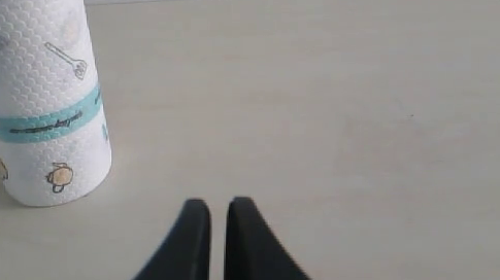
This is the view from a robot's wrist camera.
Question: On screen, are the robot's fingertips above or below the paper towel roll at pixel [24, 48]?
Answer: below

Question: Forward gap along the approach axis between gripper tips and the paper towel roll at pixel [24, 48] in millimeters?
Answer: 197 millimetres

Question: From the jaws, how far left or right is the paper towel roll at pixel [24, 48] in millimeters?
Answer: 116 millimetres left

